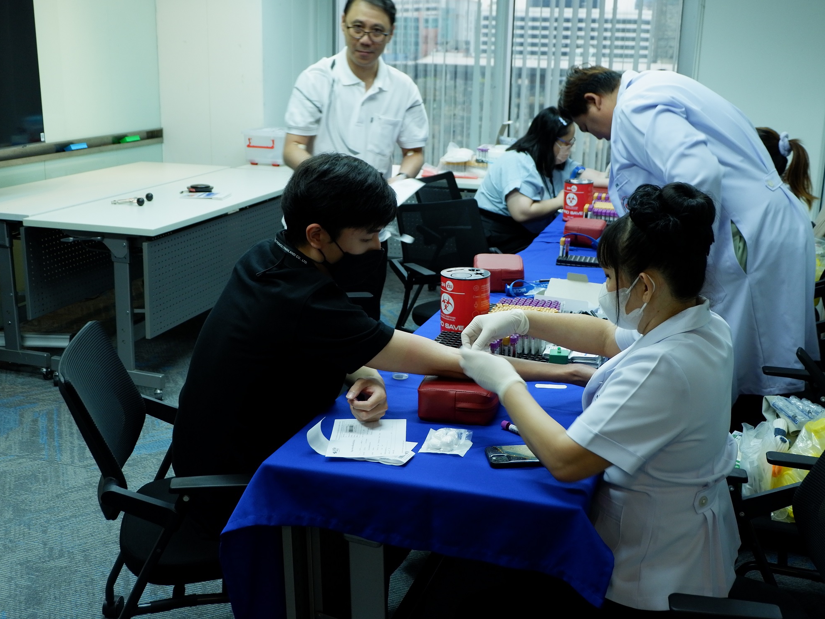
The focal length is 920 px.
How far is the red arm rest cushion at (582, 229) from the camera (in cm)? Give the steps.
Endpoints: (564, 225), (606, 225)
Real span ≈ 16.9 cm
Apparent span = 606 − 564 = 42 px
Distance from the camera = focal length × real span ÷ apparent span = 920 × 16.9 ÷ 42 = 370.2 cm
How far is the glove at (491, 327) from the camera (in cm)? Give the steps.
Endpoints: (461, 337), (529, 321)
Real span ≈ 14.6 cm
Apparent span = √((529 − 461)² + (337 − 321)²) = 70 px
Distance from the camera = focal length × real span ÷ apparent span = 920 × 14.6 ÷ 70 = 191.9 cm
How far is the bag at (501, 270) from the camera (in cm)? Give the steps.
Endpoints: (472, 266), (523, 266)
Real span ≈ 15.9 cm
Apparent span = 523 − 472 = 51 px
Distance from the camera = focal length × real span ÷ apparent span = 920 × 15.9 ÷ 51 = 286.8 cm
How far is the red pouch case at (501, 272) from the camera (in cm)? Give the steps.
Endpoints: (473, 266), (523, 266)
Real span ≈ 15.9 cm
Apparent span = 523 − 473 = 50 px
Distance from the camera = focal length × real span ÷ apparent span = 920 × 15.9 ÷ 50 = 292.6 cm
